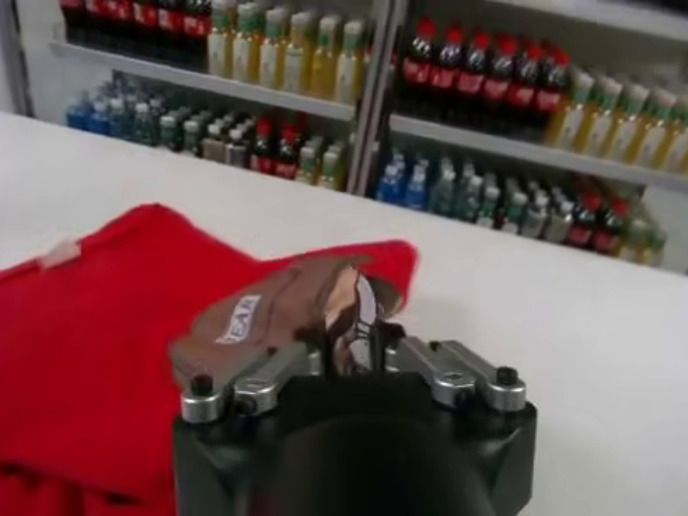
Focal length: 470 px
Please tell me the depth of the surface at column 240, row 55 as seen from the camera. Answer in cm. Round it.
128 centimetres.

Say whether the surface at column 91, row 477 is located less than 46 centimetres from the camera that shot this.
Yes.

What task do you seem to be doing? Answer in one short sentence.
I seem to be handling a brown item with lettering on it, by a red cloth on a white surface.

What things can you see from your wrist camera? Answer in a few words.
Red cloth, brown item, white surface, shelved bottles, gripper

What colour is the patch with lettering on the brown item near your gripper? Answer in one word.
White

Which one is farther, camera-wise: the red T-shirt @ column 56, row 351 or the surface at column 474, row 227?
The surface at column 474, row 227.

